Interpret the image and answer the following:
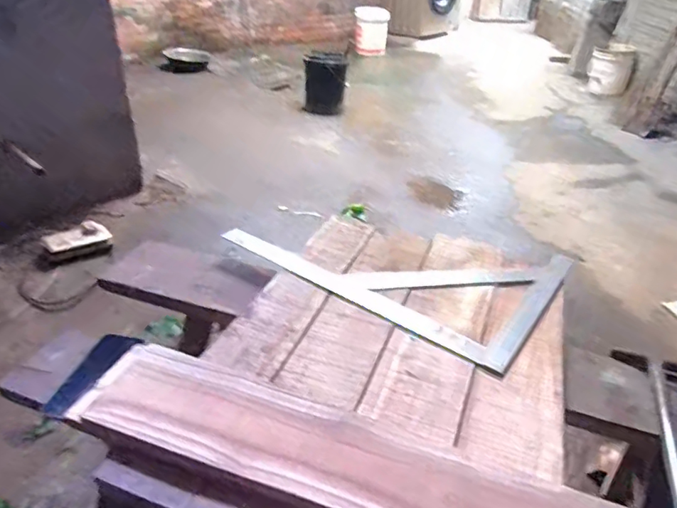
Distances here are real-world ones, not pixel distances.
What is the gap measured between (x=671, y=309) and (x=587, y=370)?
1200 mm

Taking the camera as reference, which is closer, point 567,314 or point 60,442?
point 60,442

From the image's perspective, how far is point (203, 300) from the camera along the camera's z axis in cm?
100.1

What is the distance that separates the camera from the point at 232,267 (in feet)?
3.479

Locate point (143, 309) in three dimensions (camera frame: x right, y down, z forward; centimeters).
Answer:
(-57.2, 16.3, 154.9)

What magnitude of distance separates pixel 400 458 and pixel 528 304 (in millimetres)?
430

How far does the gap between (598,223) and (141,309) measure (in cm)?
187.0

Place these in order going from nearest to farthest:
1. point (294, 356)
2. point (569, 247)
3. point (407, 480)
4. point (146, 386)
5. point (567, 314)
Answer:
point (407, 480), point (146, 386), point (294, 356), point (567, 314), point (569, 247)

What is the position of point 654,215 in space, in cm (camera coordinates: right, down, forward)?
(146.0, -17.5, 226.3)

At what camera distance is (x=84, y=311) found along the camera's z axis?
5.062 feet

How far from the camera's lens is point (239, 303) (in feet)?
3.435

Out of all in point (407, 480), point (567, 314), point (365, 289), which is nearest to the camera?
point (407, 480)

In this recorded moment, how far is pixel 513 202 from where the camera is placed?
241.5 centimetres

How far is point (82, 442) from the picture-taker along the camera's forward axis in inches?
47.69

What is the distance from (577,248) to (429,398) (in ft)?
5.144

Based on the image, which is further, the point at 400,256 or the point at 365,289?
the point at 400,256

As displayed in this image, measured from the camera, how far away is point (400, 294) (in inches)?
36.22

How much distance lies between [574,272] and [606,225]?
0.431 metres

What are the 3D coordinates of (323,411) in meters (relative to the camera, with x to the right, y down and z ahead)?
(-0.018, 0.201, 0.654)

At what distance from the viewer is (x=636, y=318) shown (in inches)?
66.97

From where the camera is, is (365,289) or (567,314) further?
(567,314)

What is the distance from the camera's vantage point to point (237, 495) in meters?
0.593

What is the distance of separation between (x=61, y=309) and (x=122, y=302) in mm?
175
